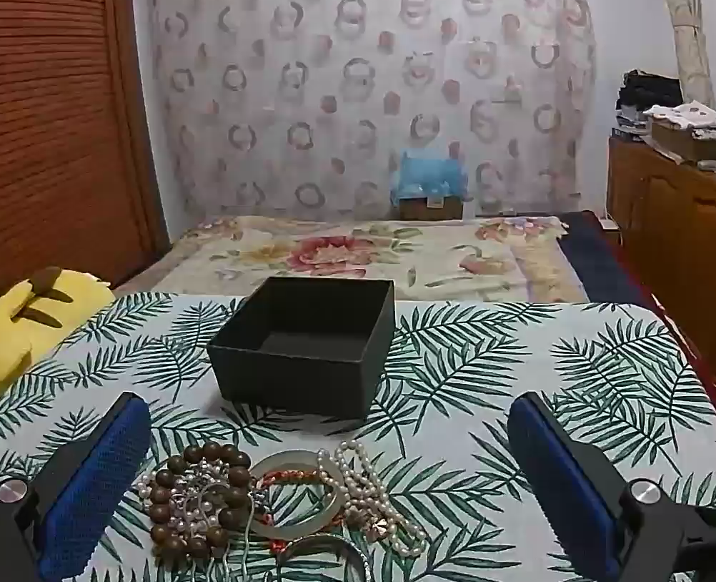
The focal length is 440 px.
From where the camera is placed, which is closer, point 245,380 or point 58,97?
point 245,380

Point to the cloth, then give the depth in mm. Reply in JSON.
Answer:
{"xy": [546, 365], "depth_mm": 363}

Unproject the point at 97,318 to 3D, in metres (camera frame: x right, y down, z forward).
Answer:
(-0.342, 0.039, 0.509)

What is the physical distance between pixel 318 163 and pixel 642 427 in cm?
213.2

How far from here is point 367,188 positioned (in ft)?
7.41

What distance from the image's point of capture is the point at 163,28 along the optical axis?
193.4 centimetres

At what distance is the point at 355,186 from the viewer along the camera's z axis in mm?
2258

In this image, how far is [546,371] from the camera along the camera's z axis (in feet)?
1.17

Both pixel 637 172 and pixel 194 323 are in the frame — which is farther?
pixel 637 172

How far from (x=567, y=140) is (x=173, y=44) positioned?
2.15 m

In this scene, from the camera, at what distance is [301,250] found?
1412mm

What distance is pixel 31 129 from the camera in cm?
84.9

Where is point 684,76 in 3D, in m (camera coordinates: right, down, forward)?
(1.577, -0.989, 1.477)

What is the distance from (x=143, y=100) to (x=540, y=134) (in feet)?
6.97

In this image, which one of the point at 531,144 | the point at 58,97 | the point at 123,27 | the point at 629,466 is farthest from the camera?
the point at 531,144

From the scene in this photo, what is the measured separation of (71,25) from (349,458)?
4.505 ft

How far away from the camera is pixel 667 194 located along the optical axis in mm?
1464

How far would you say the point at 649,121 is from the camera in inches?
60.25
